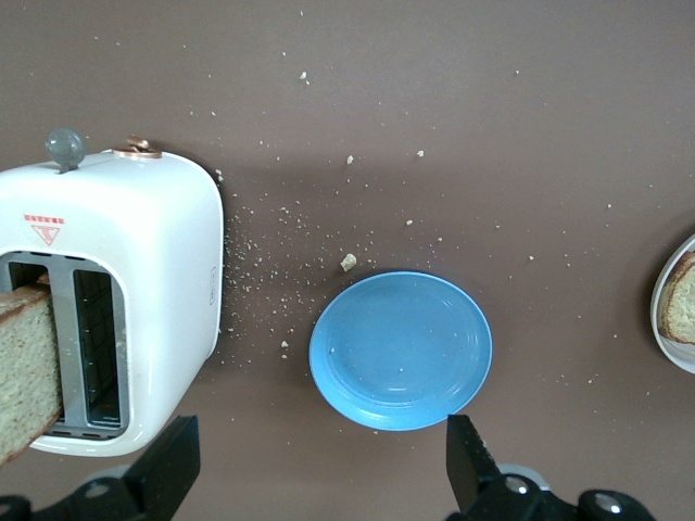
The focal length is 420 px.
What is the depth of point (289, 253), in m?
0.442
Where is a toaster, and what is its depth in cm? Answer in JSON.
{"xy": [122, 228], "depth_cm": 26.8}
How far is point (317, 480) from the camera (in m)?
0.547
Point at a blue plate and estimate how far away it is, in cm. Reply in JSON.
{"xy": [402, 346], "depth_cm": 47.4}
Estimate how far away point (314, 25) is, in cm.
37.1
